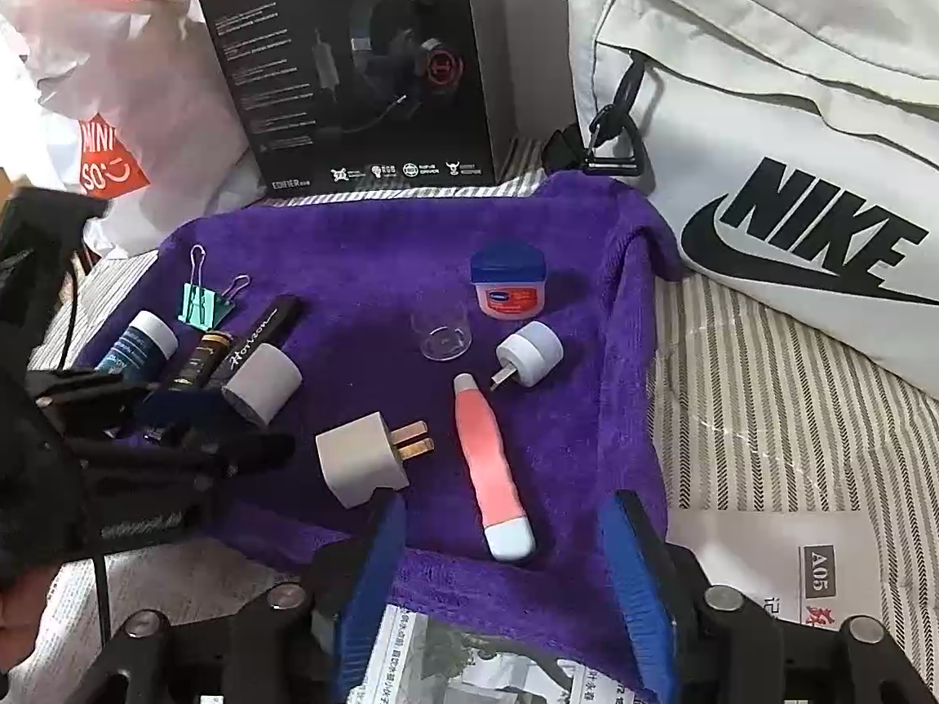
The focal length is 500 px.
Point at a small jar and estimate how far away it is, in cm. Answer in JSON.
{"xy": [510, 268], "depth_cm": 23.2}
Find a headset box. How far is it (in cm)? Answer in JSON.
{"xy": [356, 22], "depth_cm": 26.7}
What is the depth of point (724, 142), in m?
0.194
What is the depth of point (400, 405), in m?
0.229
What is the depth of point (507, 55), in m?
0.350
